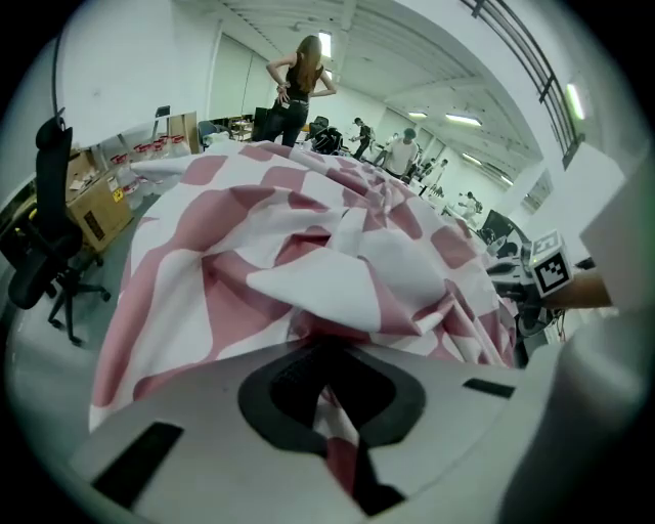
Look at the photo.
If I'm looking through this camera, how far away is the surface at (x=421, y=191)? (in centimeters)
180.9cm
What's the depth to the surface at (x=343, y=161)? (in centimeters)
46.5cm
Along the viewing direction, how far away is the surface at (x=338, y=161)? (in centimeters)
45.3cm
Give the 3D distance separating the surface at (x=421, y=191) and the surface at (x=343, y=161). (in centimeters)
193.0cm
